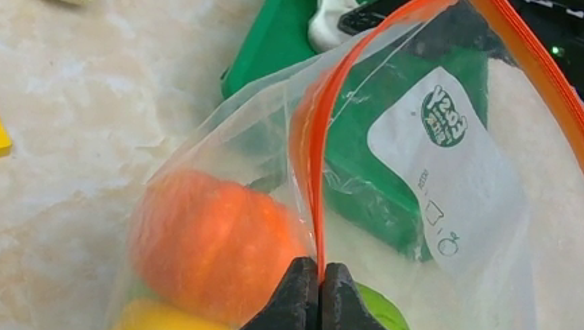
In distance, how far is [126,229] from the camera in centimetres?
37.2

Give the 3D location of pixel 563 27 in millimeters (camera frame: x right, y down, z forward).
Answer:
(220, -111, 467)

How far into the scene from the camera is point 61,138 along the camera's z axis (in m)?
0.379

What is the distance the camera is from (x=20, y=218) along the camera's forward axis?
13.35 inches

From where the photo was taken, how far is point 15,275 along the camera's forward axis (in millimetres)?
321

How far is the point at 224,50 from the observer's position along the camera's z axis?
50.6cm

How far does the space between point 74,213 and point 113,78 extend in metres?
0.114

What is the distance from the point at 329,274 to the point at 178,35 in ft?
1.278

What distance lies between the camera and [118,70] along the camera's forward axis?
1.416 feet

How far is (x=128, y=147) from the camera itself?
404 millimetres

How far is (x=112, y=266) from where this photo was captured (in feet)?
1.162

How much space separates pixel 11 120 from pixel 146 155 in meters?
0.085

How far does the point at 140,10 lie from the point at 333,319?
16.69 inches

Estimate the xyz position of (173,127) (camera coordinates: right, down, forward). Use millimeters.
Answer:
(-86, -27, 433)

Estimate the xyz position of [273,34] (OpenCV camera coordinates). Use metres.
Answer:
(-0.017, -0.120, 0.549)

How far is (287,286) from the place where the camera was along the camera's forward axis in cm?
12.1
